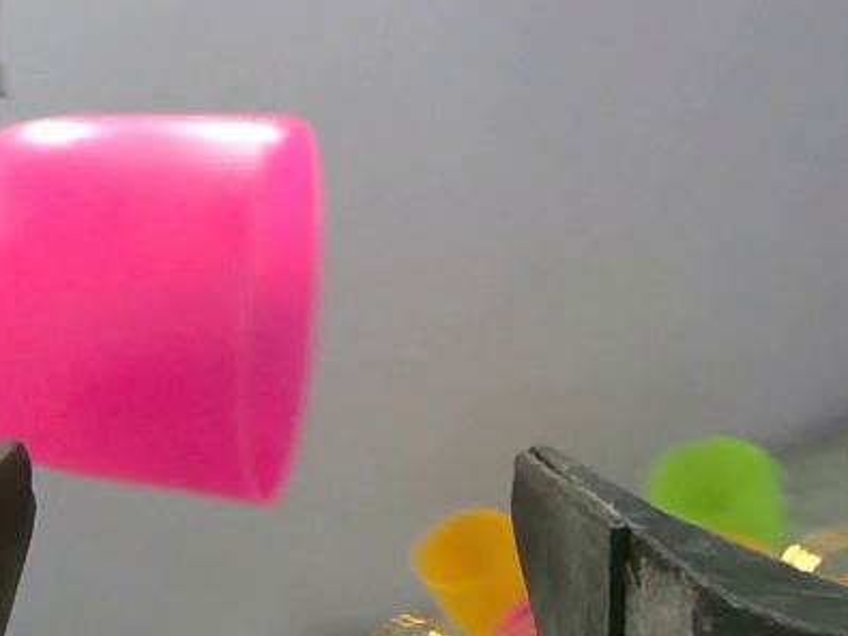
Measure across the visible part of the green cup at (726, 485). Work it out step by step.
Physical size ≈ 8.8 cm
Opposite edges: (662, 458), (784, 510)
Size in the image = √((784 - 662)² + (510 - 458)²) = 133 px
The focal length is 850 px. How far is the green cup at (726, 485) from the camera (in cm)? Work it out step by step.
Depth = focal length × physical size / size in the image = 850 × 8.8 / 133 = 56.2 cm
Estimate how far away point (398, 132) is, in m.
0.690
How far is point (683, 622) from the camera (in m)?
0.081
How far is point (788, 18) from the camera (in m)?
0.674
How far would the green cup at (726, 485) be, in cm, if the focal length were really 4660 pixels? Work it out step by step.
Depth = focal length × physical size / size in the image = 4660 × 8.8 / 133 = 308.3 cm
